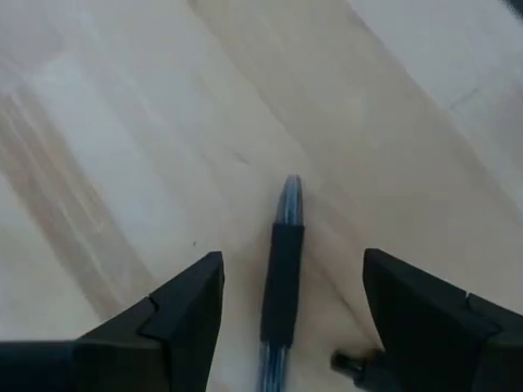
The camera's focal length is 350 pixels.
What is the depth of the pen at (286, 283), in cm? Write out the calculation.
Physical size ≈ 1.1 cm
Edges: (265, 282), (299, 285)
Size in pixels = √((299 - 265)² + (285 - 282)²) = 34 px
Distance from the camera = focal length × physical size / size in pixels = 350 × 1.1 / 34 = 11.3 cm
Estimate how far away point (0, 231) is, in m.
0.12
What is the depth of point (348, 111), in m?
0.12
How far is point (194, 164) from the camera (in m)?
0.12
